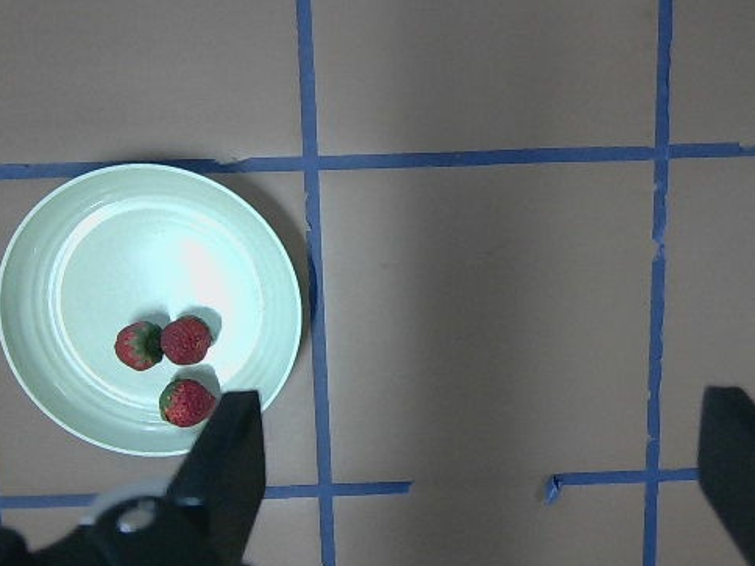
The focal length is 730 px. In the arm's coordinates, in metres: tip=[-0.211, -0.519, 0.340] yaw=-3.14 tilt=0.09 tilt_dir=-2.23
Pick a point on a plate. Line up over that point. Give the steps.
Plate: pixel (128, 244)
Where the gripper would land: (430, 220)
Offset right in the picture ≈ -0.200 m
Offset up in the picture ≈ -0.012 m
Picture right, in the arm's axes = (cos(yaw), sin(yaw)) = (cos(-3.14), sin(-3.14)) = (-1.000, -0.002)
Picture up, in the arm's axes = (-sin(yaw), cos(yaw)) = (0.002, -1.000)
Move = offset right * picture right + offset up * picture up = -0.200 * (-1.000, -0.002) + (-0.012) * (0.002, -1.000) = (0.200, 0.012) m
Target = tip + move = (-0.211, -0.519) + (0.200, 0.012) = (-0.011, -0.507) m
Distance to move = sqrt(0.200^2 + 0.012^2) = 0.200 m
Lined up to begin with (within 0.02 m)? 0.200 >= 0.02, so no
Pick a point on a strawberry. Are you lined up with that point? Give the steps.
Strawberry: pixel (184, 403)
Where the gripper would land: (430, 220)
Offset right in the picture ≈ -0.162 m
Offset up in the picture ≈ -0.113 m
Picture right, in the arm's axes = (cos(yaw), sin(yaw)) = (cos(-3.14), sin(-3.14)) = (-1.000, -0.002)
Picture up, in the arm's axes = (-sin(yaw), cos(yaw)) = (0.002, -1.000)
Move = offset right * picture right + offset up * picture up = -0.162 * (-1.000, -0.002) + (-0.113) * (0.002, -1.000) = (0.162, 0.113) m
Target = tip + move = (-0.211, -0.519) + (0.162, 0.113) = (-0.049, -0.406) m
Distance to move = sqrt(0.162^2 + 0.113^2) = 0.198 m
Lined up (within 0.02 m)? 0.198 >= 0.02, so no
